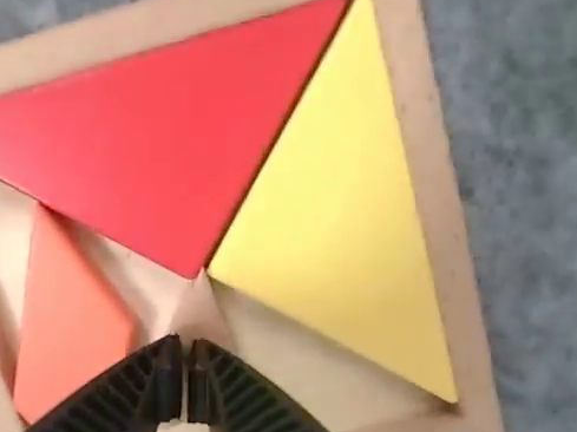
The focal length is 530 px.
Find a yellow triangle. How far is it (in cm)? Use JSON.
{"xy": [323, 244], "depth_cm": 12.6}
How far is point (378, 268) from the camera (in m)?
0.127
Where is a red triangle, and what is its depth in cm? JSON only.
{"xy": [143, 145], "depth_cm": 12.0}
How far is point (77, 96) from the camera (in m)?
0.118
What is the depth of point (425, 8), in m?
0.121
